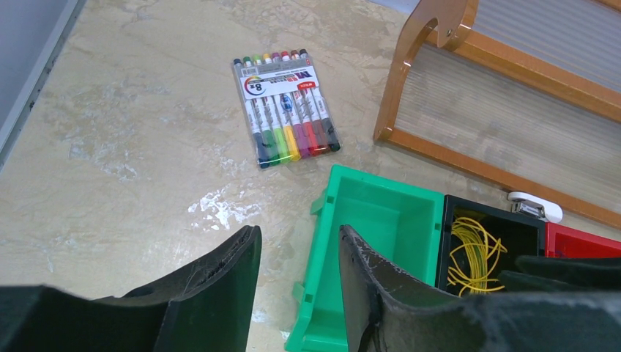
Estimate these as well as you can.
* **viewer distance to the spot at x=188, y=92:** 373 mm
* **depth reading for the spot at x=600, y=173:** 467 mm
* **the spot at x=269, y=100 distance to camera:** 378 mm
